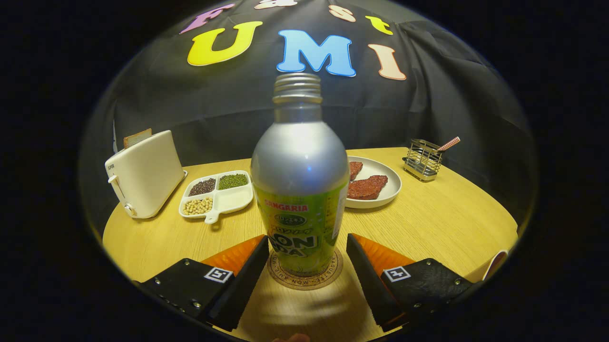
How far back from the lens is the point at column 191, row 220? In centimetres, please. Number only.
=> 17.7
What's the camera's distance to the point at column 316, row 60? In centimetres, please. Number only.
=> 44.4
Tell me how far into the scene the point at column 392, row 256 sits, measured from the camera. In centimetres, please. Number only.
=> 8.6
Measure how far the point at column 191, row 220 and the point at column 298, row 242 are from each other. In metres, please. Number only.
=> 0.205
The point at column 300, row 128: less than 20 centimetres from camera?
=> yes
